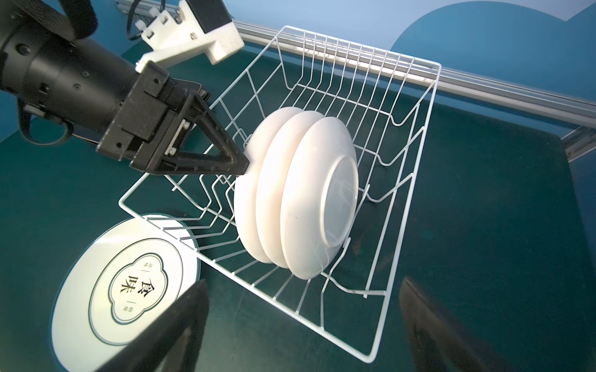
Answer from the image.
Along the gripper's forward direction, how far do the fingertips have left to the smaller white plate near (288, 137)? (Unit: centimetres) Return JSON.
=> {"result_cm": 15.6}
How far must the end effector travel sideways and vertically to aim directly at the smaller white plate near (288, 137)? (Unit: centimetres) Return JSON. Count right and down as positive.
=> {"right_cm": -0.9, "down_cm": -1.5}
